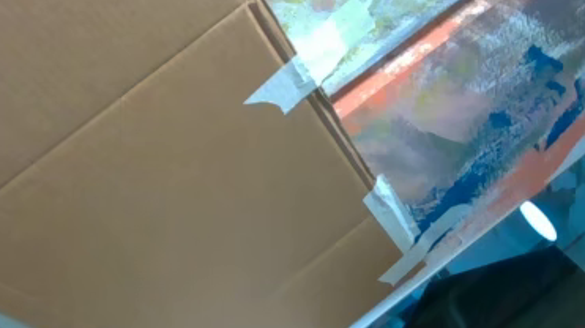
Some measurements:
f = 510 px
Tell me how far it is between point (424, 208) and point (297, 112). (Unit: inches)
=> 12.5 inches
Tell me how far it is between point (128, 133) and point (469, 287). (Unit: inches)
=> 30.8 inches
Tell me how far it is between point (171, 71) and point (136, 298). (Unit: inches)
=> 11.7 inches
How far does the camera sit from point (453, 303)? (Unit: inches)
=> 39.7 inches
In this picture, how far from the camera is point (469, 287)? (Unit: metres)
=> 1.017 metres
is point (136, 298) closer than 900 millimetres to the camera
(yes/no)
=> yes
